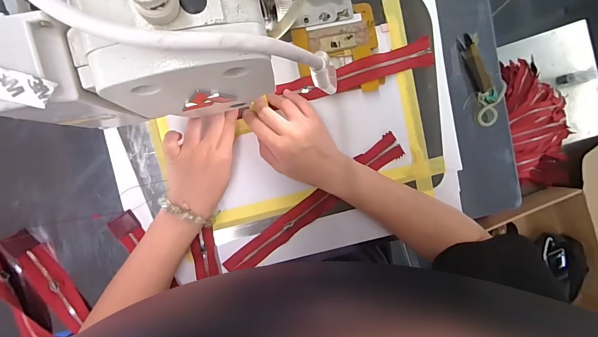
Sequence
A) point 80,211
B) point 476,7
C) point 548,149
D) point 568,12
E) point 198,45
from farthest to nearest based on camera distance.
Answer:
point 568,12
point 548,149
point 476,7
point 80,211
point 198,45

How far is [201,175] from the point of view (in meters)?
0.361

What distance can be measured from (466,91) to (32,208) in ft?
1.989

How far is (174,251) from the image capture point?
360 mm

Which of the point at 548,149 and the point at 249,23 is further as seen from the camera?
the point at 548,149

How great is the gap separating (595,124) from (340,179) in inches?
32.08

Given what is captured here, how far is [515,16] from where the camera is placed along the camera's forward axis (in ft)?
4.785

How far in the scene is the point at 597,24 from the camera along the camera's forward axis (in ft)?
5.288

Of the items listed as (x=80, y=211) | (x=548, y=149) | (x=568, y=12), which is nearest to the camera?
(x=80, y=211)

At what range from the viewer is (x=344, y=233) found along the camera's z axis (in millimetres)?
453

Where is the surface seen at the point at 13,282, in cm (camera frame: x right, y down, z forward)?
(-35.6, 14.2, 39.2)

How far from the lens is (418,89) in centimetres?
44.7

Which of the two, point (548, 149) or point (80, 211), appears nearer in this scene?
point (80, 211)

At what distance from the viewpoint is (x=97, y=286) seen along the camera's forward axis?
40.3 centimetres

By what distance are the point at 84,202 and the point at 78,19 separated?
0.339 m

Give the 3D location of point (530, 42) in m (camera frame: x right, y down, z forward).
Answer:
(0.553, -0.302, 0.753)

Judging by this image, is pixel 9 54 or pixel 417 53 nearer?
pixel 9 54

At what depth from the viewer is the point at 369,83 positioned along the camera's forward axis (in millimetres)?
421

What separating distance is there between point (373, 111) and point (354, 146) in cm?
5.8

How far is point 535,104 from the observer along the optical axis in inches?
26.37

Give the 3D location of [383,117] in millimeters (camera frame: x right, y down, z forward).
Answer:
(120, -72, 445)

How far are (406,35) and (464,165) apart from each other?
206 mm

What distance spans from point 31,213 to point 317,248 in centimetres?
37.3
